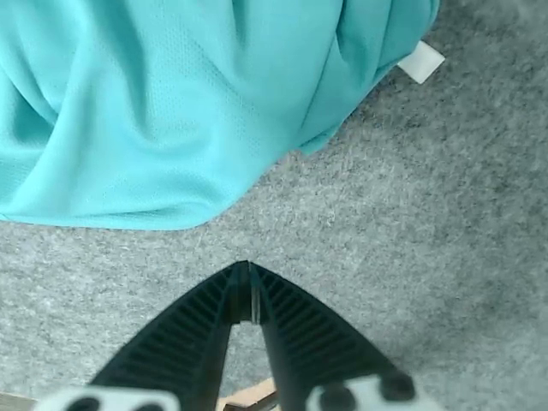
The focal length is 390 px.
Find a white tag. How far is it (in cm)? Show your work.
Pixel: (419, 62)
Opposite edges: (412, 53), (432, 72)
Span in the image = sqrt((432 - 412)^2 + (72 - 53)^2) = 28 px
Real span ≈ 1.1 cm
Distance = focal length * real span / span in the image = 390 * 1.1 / 28 = 15.3 cm
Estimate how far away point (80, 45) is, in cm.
12.2
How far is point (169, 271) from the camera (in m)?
0.204
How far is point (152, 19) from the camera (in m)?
0.130
